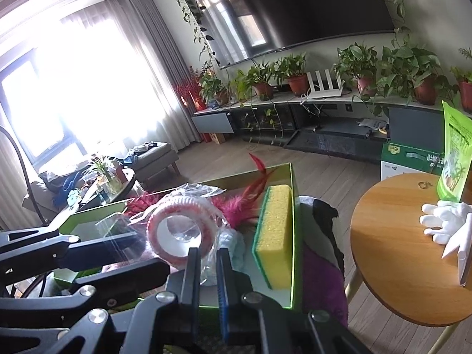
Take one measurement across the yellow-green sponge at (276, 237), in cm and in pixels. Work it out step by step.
Physical size ≈ 3.4 cm
Opposite edges: (254, 237), (292, 237)
Size in the image = 292 − 254 = 38 px
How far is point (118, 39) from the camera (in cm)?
199.6
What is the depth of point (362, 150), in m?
0.940
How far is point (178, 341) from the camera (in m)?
0.065
